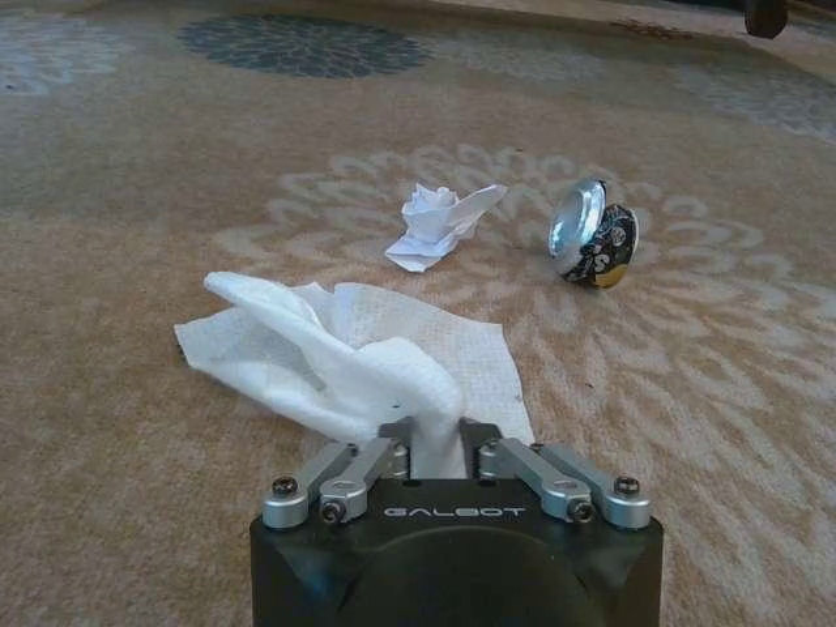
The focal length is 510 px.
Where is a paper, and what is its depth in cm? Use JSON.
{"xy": [358, 358], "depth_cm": 22.1}
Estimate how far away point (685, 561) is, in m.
0.21
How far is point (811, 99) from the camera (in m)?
0.84
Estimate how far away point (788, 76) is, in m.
0.95
